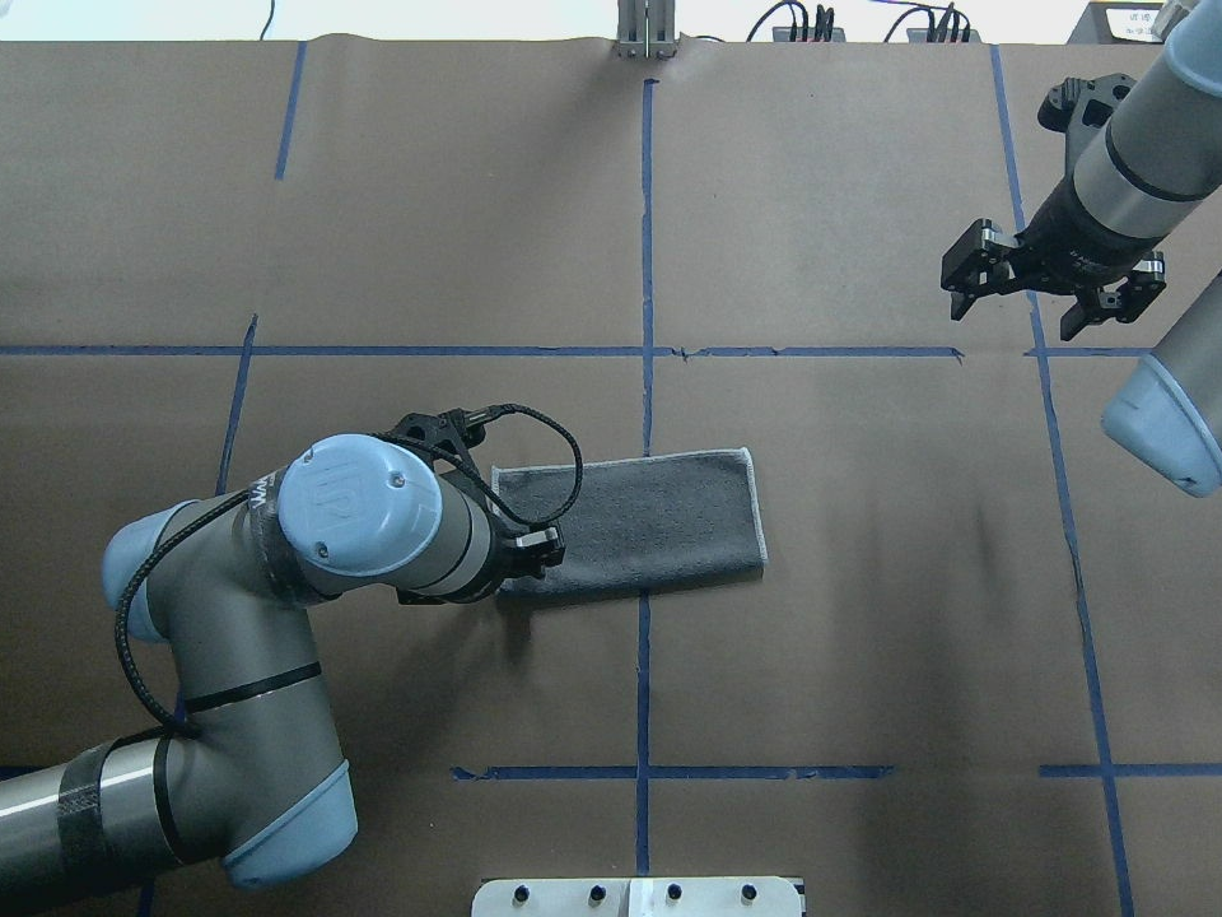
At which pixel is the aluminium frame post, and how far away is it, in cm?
(646, 28), 99.0 cm
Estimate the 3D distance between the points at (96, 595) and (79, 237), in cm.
39.5
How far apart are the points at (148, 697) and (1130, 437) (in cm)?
79.3
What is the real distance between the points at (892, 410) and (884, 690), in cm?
27.1
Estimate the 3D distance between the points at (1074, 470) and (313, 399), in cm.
74.2
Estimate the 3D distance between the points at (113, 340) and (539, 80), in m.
0.53
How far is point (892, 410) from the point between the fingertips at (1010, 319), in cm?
17.2
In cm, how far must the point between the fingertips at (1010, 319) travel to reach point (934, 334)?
17.3
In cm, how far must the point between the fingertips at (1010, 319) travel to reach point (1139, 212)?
20.1
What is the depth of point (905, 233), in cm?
94.7
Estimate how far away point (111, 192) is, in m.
0.96
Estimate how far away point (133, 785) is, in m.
0.48
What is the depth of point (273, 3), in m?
1.20
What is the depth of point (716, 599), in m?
0.81
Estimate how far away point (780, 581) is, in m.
0.82
